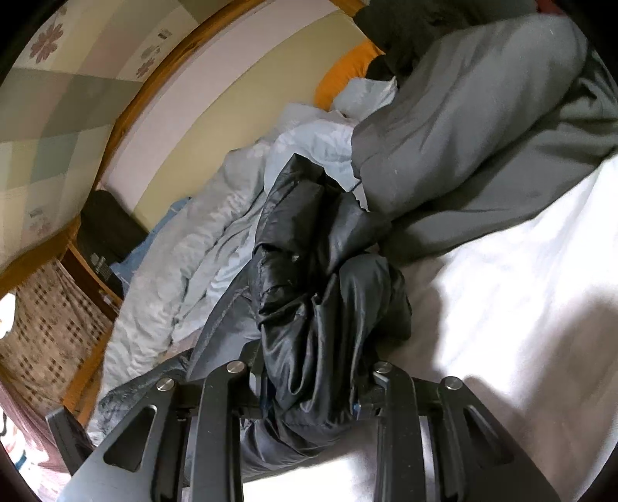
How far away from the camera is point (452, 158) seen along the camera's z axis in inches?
4.85

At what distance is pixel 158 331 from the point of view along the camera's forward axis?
2.084 feet

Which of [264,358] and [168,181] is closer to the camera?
[264,358]

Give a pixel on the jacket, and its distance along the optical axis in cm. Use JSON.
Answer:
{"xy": [317, 278], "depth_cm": 10.3}

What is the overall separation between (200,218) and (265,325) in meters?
0.705

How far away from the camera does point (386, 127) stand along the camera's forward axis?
0.566ft

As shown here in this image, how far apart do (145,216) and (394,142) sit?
1264mm

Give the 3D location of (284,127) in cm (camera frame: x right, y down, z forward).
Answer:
(-7.4, -41.3, 64.9)

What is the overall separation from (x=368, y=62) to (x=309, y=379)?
3.035 ft

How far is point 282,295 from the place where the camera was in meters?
0.091

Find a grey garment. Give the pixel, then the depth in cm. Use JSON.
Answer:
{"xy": [483, 128], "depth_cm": 10.2}

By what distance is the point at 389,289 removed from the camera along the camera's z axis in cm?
10.1

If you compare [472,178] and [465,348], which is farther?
[472,178]

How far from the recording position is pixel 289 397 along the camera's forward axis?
77 millimetres

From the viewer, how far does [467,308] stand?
104 millimetres

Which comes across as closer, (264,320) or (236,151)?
(264,320)

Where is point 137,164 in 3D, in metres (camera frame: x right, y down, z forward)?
(-0.861, -0.486, 0.893)

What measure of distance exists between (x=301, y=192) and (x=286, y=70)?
3.445 ft

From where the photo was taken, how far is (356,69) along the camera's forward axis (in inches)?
24.52
